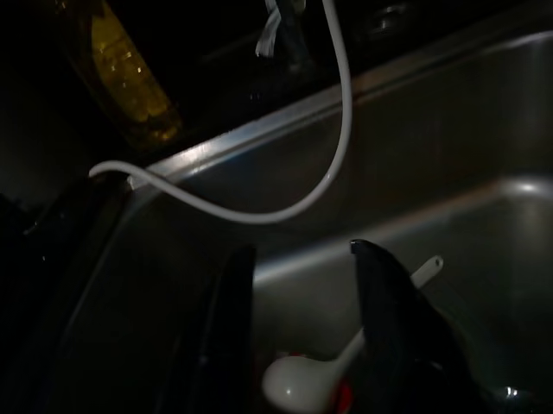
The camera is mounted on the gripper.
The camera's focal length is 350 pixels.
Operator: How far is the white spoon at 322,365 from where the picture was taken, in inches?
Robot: 13.0 inches
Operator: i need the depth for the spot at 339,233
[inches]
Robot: 17.0 inches
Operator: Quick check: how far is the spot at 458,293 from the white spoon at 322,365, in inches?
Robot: 6.3 inches
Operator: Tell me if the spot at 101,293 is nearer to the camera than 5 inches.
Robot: No
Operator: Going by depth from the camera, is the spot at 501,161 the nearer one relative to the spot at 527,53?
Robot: No
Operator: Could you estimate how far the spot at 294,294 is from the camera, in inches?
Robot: 17.0 inches
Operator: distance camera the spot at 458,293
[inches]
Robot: 14.1 inches
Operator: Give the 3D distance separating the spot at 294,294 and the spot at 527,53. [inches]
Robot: 13.7 inches
